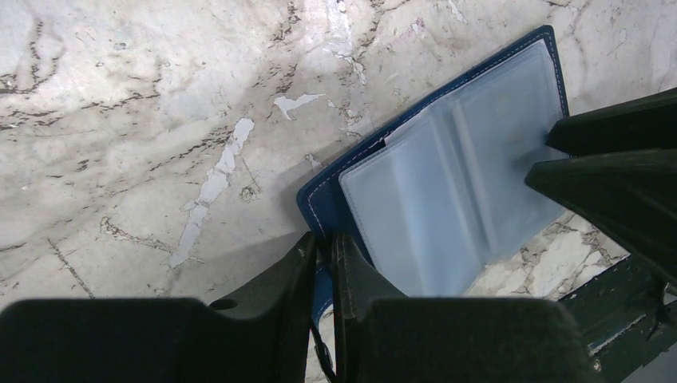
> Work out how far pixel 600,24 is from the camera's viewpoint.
I'd say 7.8 in.
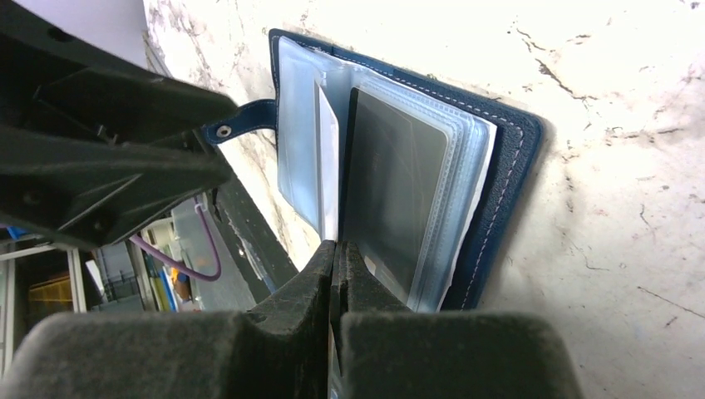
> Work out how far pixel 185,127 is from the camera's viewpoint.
I'd say 7.7 in.
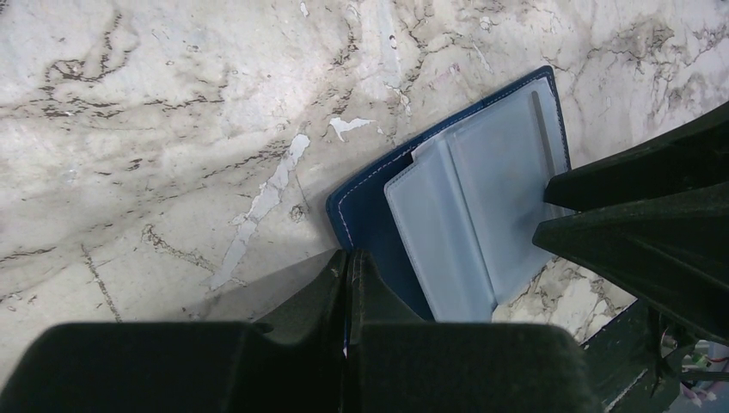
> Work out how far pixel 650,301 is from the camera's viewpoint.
I'd say 6.2 in.
